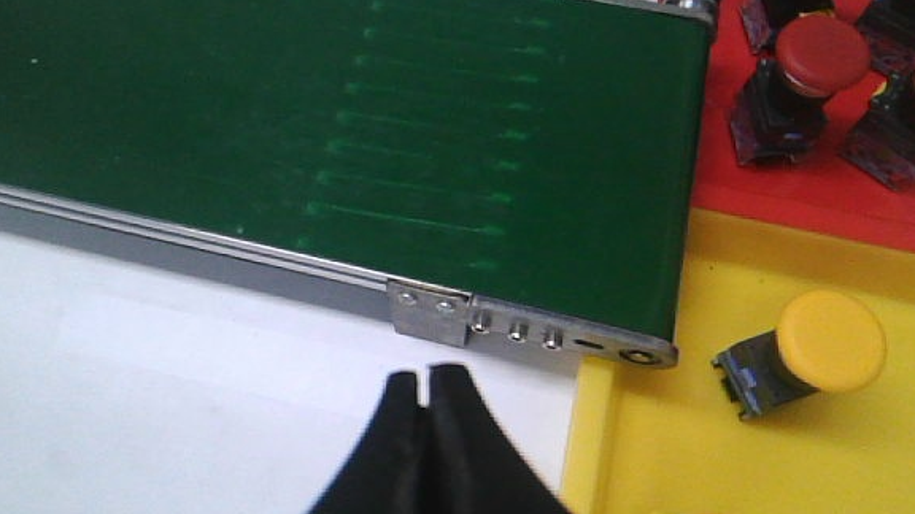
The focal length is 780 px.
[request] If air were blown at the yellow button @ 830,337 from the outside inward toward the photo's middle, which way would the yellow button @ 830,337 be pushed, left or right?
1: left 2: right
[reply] 1: left
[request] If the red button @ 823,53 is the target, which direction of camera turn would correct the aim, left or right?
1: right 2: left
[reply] 1: right
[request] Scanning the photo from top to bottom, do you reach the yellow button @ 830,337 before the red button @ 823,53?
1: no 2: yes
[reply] 1: no
